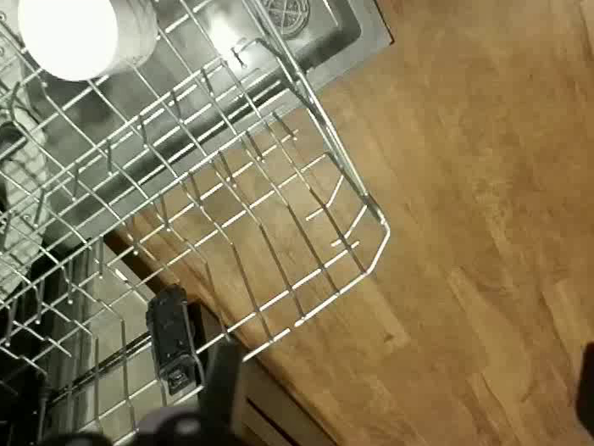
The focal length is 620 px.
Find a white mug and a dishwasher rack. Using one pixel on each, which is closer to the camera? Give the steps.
White mug: pixel (90, 36), depth: about 48.8 cm
Dishwasher rack: pixel (3, 323), depth: about 74.7 cm
Comparison: 48.8 < 74.7
Closer to the camera: white mug
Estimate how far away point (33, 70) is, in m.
0.595
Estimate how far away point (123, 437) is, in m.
0.654
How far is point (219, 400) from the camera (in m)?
0.128
